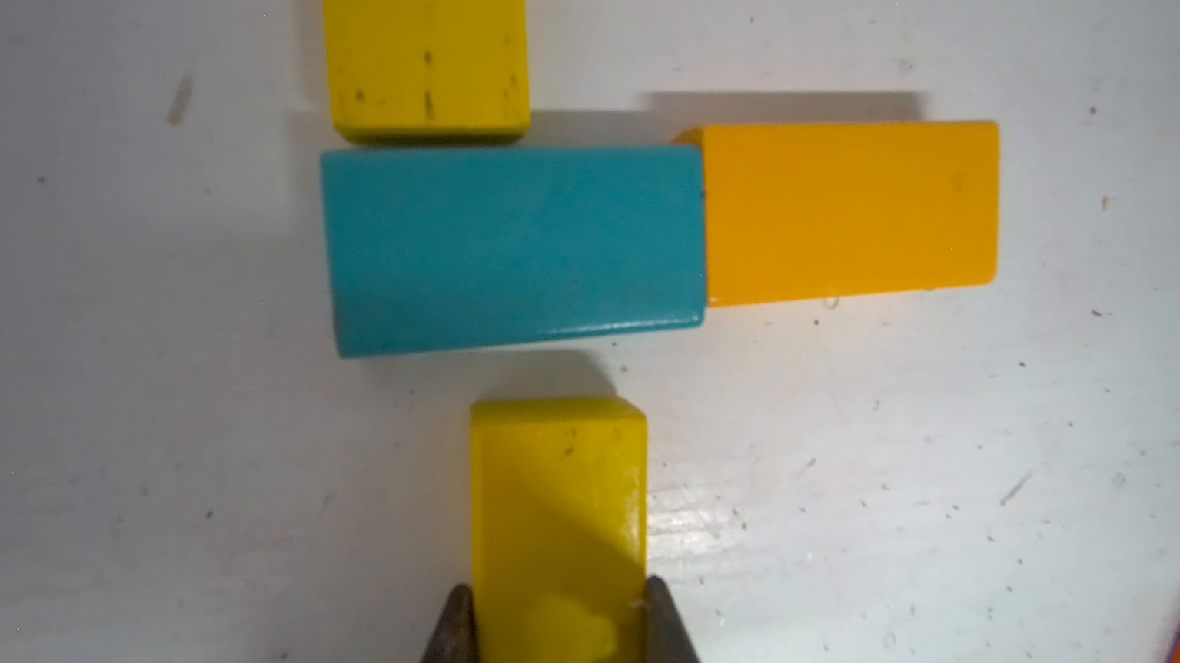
Input: Report the longest visible dimension of the teal block near [483, 246]. Measure in cm.
Output: About 5.9cm, I think.
